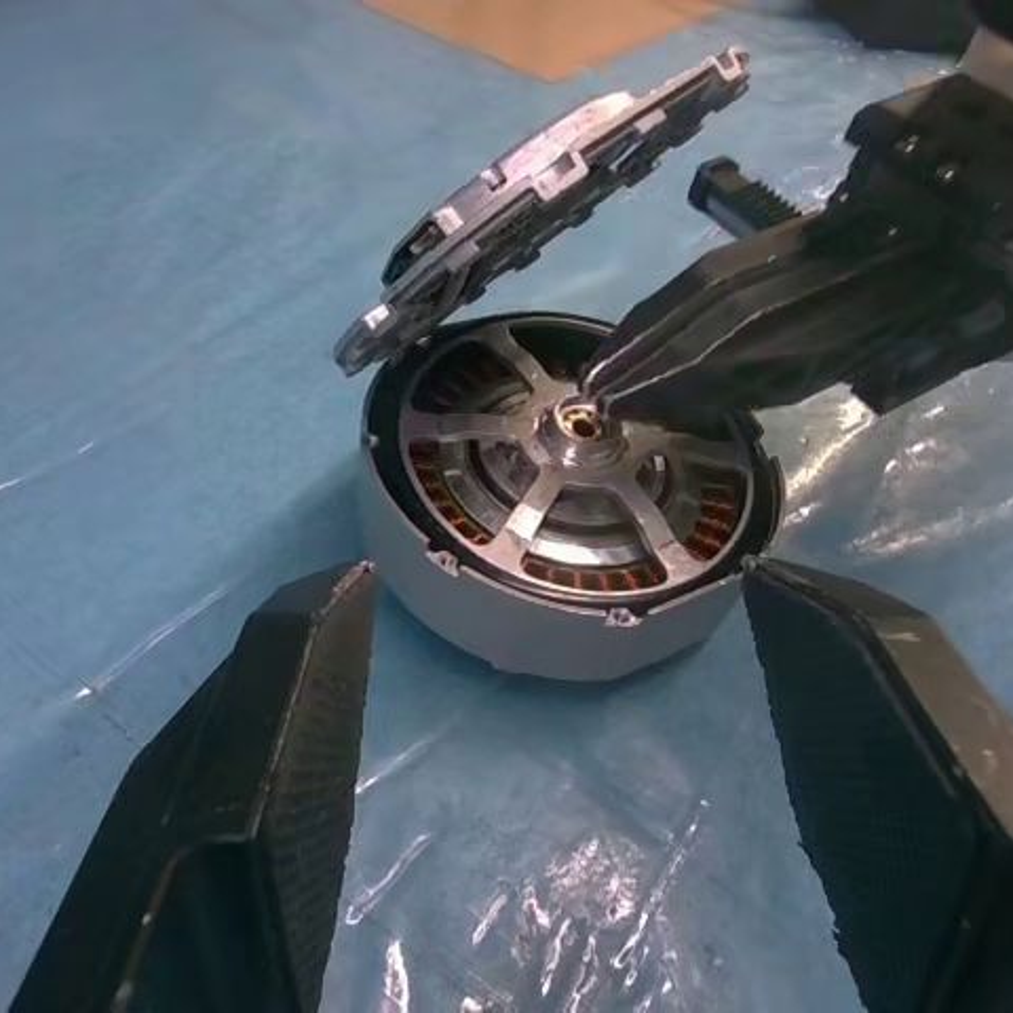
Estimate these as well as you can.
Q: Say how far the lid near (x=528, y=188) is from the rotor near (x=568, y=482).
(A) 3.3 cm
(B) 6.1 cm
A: B
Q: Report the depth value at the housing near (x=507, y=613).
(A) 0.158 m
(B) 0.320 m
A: A
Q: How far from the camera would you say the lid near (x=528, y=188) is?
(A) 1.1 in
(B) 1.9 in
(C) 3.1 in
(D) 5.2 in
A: D
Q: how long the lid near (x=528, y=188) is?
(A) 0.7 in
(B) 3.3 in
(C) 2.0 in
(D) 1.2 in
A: B
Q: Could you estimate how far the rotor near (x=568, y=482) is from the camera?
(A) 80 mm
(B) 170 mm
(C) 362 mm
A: B
